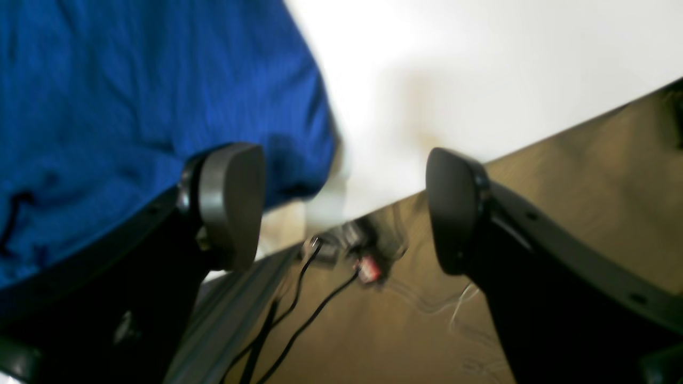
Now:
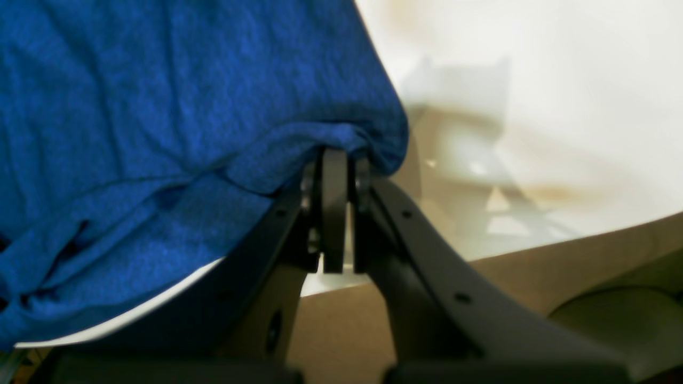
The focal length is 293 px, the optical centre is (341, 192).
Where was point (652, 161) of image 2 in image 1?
[595, 28]
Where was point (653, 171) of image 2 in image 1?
[601, 39]
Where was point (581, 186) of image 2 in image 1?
[533, 68]
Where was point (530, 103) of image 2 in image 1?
out of view
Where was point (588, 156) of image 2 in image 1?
[529, 33]
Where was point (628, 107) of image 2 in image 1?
out of view
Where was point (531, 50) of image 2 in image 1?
out of view
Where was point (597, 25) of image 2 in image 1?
out of view
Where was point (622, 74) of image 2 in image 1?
out of view
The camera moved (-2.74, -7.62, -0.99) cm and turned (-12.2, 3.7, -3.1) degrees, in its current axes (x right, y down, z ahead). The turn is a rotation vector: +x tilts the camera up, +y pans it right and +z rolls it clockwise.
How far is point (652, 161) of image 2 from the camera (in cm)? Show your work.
In image 1: (595, 28)
Lens distortion: small
Without the rotation = (595, 28) rotated by (12.2, -3.7, 3.1) degrees = (609, -37)
Shift in y = -37 − 161 = -198 px
Pixels from centre = -37 − 192 = -229 px
Depth = (focal length × move down − pixels from centre × move ahead) ÷ shift = (293 × (-7.62) − (-229) × (-0.99)) ÷ (-198) = (-2232.66 − 226.71) ÷ (-198) = -2459.37 ÷ (-198) = 12.4 cm
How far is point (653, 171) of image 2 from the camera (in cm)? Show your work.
In image 1: (601, 39)
Lens distortion: small
Without the rotation = (601, 39) rotated by (12.2, -3.7, 3.1) degrees = (612, -23)
Shift in y = -23 − 171 = -194 px
Pixels from centre = -23 − 192 = -215 px
Depth = (focal length × move down − pixels from centre × move ahead) ÷ shift = (293 × (-7.62) − (-215) × (-0.99)) ÷ (-194) = (-2232.66 − 212.85) ÷ (-194) = -2445.51 ÷ (-194) = 12.6 cm
